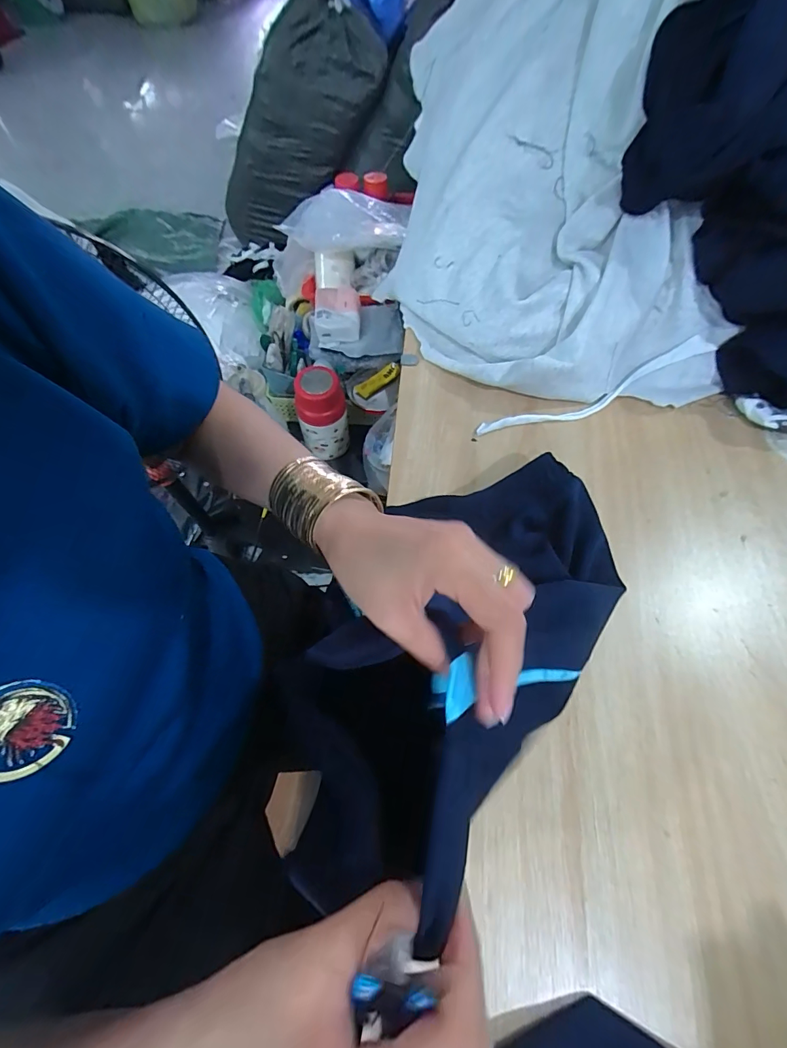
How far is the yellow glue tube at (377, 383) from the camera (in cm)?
89.9
